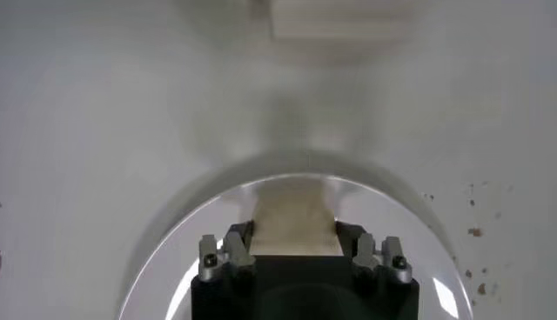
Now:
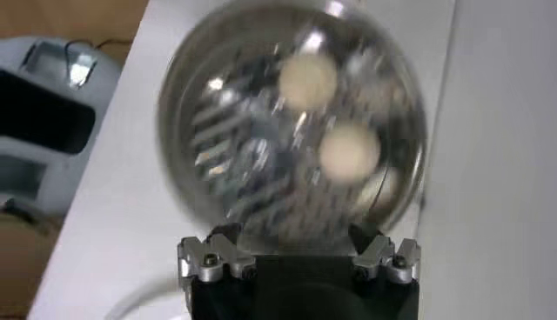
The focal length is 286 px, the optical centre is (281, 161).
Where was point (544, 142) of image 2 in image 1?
out of view
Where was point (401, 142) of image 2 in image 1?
out of view
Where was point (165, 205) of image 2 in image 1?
[151, 79]
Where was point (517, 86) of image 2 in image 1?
out of view
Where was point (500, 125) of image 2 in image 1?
out of view
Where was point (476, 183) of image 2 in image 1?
out of view
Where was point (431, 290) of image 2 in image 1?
out of view
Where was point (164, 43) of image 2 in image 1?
out of view
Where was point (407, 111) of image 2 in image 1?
out of view
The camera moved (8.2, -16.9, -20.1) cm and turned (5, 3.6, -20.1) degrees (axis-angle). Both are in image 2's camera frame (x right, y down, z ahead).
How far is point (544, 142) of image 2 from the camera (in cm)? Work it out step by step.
Match in image 1: out of view, so can't triangulate
Depth ≈ 37.5 cm
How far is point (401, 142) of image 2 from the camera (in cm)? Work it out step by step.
Match in image 1: out of view, so can't triangulate
Depth ≈ 33.6 cm
